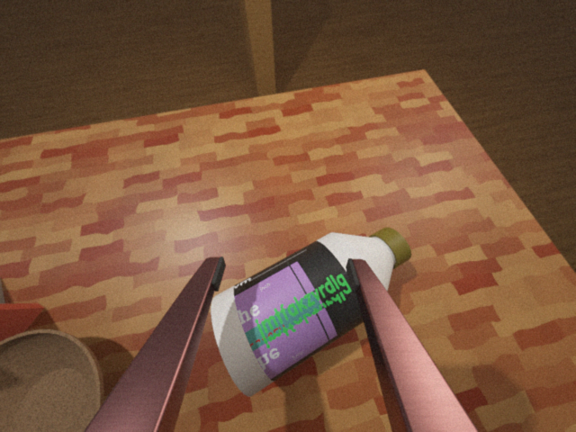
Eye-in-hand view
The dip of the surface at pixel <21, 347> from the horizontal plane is 49 degrees.
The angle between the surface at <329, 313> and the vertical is 66 degrees.
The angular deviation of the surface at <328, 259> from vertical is 65 degrees.
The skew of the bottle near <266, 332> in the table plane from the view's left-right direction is 29 degrees.
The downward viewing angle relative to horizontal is 68 degrees.
